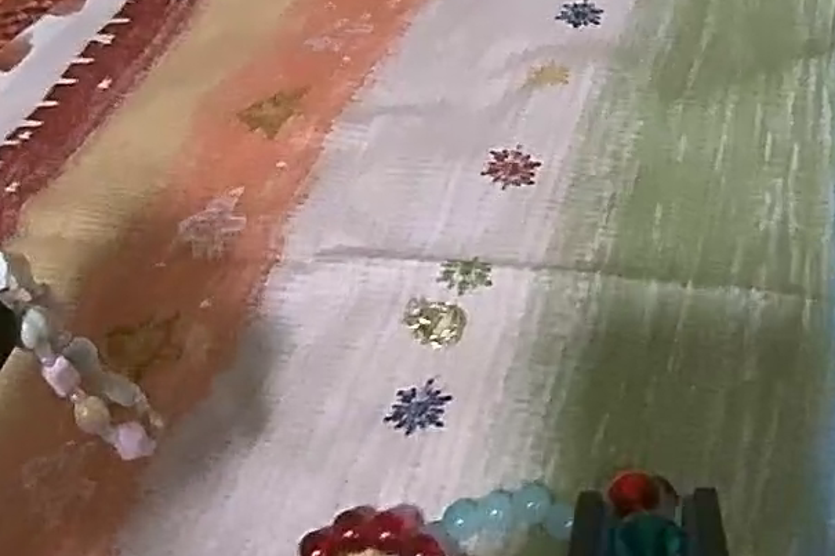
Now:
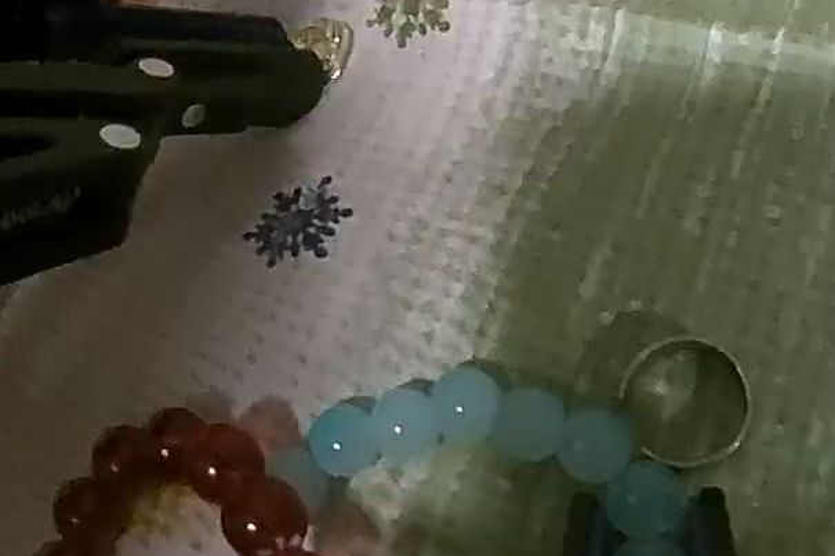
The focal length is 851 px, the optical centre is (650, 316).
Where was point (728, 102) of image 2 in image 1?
[662, 327]
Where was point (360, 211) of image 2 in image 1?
[457, 398]
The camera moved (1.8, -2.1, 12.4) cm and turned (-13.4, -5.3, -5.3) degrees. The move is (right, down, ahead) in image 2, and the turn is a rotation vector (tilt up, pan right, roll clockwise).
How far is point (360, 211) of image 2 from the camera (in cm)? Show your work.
Match in image 1: (457, 398)
Lens distortion: too large to triangulate
Estimated depth ≈ 15.3 cm
